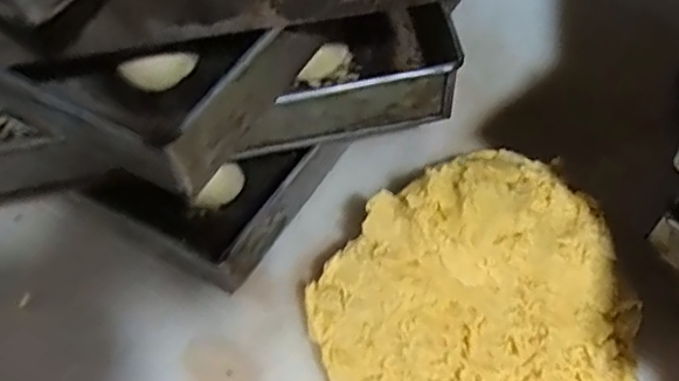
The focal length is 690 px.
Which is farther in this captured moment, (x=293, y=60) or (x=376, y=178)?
(x=376, y=178)

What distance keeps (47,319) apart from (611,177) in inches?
17.61

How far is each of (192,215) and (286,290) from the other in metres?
0.106

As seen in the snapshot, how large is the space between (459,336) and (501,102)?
0.246 meters

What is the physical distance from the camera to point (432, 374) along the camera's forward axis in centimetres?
43.1

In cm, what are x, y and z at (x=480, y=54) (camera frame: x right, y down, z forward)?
(12.9, -12.3, 61.3)

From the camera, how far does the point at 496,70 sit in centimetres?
60.4

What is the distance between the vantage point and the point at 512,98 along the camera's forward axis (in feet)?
1.932

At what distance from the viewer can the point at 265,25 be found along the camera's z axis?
0.387 metres

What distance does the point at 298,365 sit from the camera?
1.560 feet

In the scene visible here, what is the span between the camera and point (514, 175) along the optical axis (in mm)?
458

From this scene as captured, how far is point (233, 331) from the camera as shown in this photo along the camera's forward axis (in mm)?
497

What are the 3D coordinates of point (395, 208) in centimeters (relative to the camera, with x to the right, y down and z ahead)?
(3.8, 1.2, 44.8)

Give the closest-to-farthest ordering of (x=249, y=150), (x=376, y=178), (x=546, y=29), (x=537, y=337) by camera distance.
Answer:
(x=537, y=337)
(x=249, y=150)
(x=376, y=178)
(x=546, y=29)

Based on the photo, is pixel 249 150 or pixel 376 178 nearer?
pixel 249 150

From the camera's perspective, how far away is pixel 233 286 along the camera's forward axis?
504 mm

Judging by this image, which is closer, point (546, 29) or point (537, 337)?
point (537, 337)

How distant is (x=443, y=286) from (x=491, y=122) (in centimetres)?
21.4

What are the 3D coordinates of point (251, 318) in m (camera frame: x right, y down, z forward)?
(-0.059, 0.090, 0.500)

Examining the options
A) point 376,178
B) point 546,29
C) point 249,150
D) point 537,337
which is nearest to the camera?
point 537,337

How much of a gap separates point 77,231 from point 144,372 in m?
0.114

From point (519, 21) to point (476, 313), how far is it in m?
0.336

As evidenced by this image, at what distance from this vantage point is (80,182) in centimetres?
49.0
